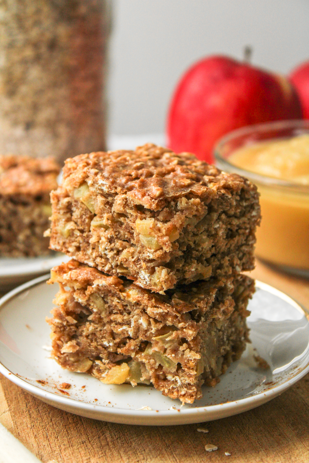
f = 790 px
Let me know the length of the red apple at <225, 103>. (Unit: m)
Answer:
0.078 meters
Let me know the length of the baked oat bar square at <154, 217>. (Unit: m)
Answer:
0.068 meters
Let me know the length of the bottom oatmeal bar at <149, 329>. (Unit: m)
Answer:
0.069 meters
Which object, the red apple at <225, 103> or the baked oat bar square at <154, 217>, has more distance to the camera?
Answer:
the red apple
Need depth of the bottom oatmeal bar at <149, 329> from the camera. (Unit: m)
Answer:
0.264 meters
